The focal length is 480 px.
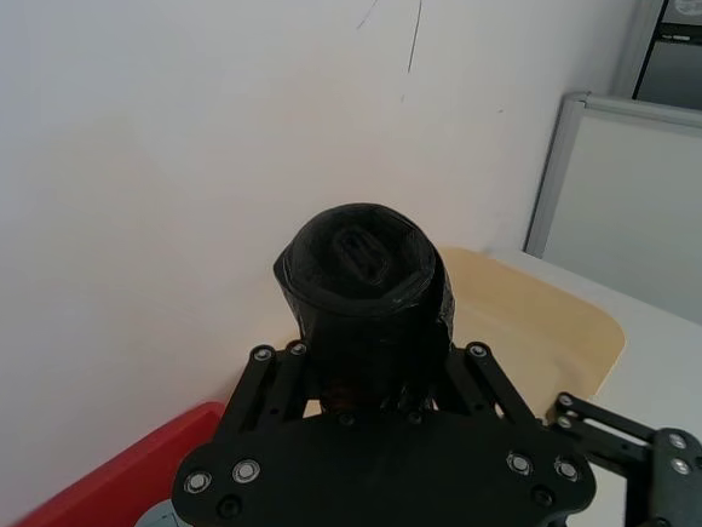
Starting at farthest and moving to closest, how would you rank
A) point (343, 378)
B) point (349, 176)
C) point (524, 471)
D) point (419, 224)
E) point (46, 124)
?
point (419, 224)
point (349, 176)
point (46, 124)
point (343, 378)
point (524, 471)

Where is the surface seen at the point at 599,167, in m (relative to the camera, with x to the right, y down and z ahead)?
(0.450, -0.173, 0.847)

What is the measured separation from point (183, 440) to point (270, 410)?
29.0cm

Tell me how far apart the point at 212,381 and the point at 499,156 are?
1.667 ft

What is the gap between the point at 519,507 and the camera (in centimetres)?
10.3

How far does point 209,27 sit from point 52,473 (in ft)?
1.018

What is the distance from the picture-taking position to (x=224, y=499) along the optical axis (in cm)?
11.2

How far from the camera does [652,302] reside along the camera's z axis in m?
0.875

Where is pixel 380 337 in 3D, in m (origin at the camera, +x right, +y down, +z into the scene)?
(0.008, 0.020, 0.128)

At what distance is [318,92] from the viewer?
1.210 feet

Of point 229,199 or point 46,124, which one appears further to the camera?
point 229,199

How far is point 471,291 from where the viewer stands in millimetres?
646

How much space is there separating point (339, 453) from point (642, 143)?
87.7cm

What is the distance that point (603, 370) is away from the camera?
0.531 meters

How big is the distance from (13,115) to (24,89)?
0.014 m

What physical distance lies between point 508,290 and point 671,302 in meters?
0.464

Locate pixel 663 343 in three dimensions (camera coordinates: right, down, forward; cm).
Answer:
(44.4, 11.3, 66.2)

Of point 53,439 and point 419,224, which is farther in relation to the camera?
point 419,224

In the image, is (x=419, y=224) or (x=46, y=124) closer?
(x=46, y=124)

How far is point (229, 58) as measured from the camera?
30.0 centimetres

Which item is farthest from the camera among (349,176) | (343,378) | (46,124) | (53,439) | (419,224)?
(419,224)

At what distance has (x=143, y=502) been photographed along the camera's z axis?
36.7 cm

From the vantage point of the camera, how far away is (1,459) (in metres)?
0.294
